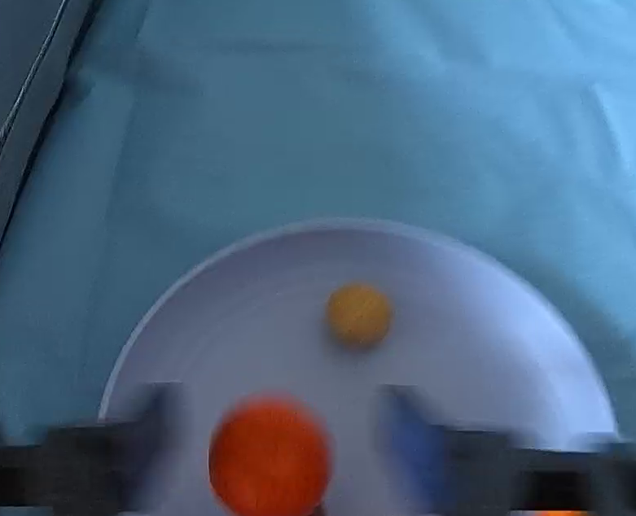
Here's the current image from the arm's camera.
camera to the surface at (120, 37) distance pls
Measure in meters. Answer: about 0.362 m
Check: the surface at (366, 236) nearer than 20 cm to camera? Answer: no
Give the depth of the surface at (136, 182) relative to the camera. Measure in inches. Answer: about 11.5 in
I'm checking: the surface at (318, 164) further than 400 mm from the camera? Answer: no
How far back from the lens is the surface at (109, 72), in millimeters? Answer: about 341 mm
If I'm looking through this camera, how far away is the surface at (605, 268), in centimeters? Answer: about 30.0 cm
